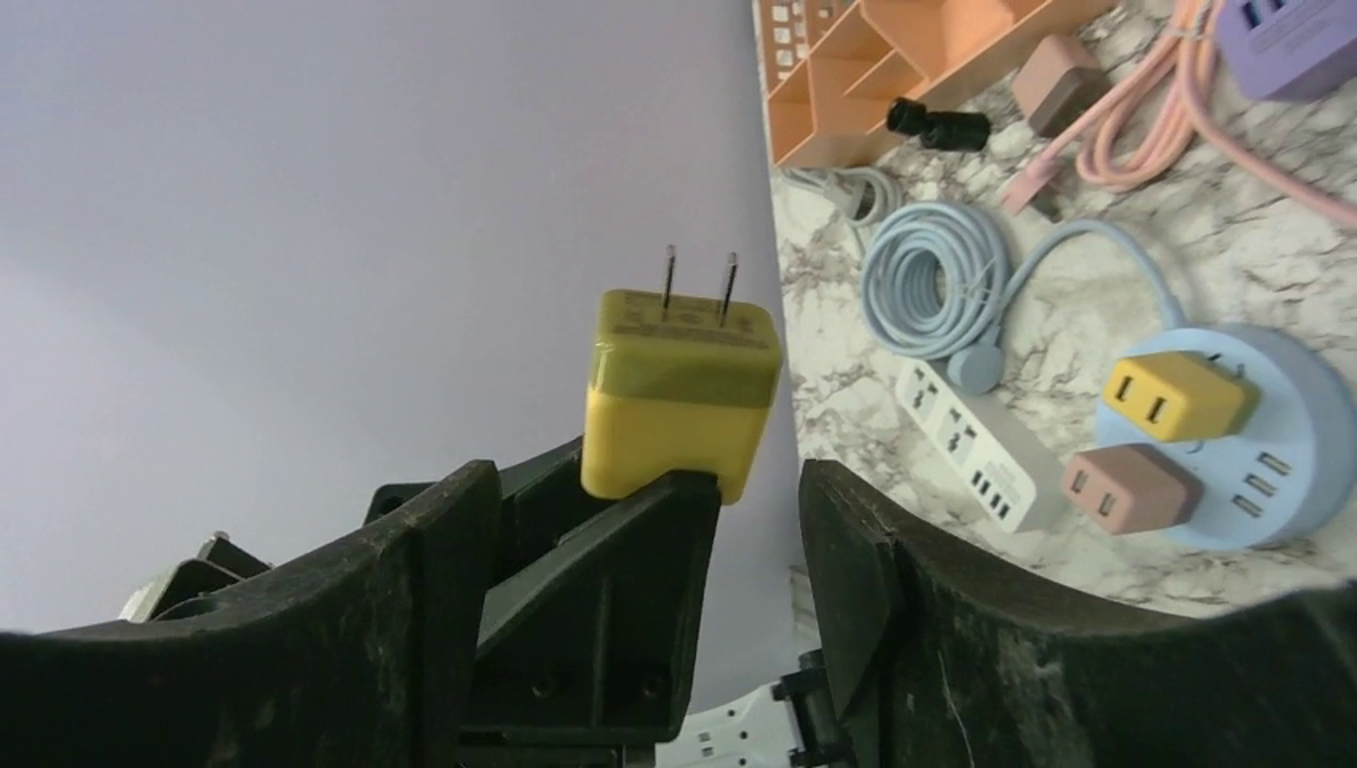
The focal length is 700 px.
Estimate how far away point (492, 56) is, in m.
0.801
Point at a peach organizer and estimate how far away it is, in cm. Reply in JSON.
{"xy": [855, 52], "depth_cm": 52.6}
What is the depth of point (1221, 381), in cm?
30.1
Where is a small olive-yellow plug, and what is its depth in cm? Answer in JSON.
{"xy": [685, 368], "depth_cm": 14.4}
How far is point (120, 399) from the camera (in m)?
0.682
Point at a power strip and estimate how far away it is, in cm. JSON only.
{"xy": [1000, 460], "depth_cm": 45.7}
